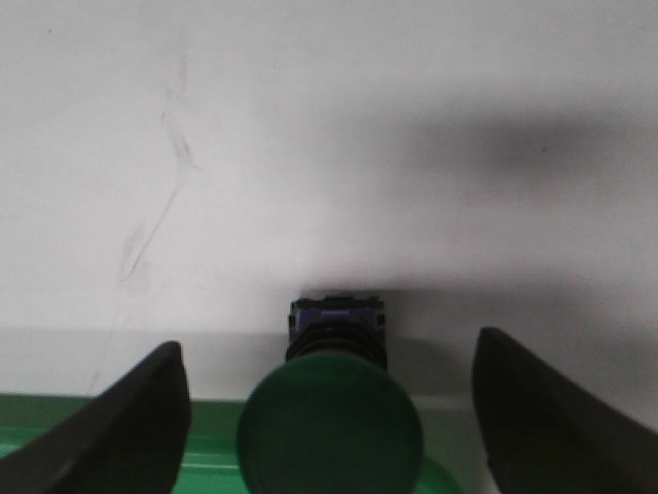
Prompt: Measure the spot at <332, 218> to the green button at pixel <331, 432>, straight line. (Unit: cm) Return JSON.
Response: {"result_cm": 8.7}

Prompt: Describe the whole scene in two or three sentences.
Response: A round green object with a dark threaded-looking neck and a small dark block behind it sits at the bottom of the view, on or beside a green surface. Two dark, blurry gripper fingers are on either side of it. Behind is a pale, mostly bare surface with a few faint scuff marks and soft shadows.

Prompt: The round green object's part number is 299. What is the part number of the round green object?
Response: 299

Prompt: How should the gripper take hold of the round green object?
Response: Close the fingers gently and evenly on both sides of it, without pressing down on its top.

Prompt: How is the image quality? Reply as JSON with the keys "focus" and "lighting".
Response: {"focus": "soft, with blurry gripper fingers", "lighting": "dim, with soft shadows"}

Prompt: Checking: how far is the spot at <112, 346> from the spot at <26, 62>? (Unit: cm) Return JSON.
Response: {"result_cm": 10.4}

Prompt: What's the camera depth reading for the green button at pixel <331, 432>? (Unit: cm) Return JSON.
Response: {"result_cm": 10.1}

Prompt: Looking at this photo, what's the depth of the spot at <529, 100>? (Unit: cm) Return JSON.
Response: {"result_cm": 17.0}

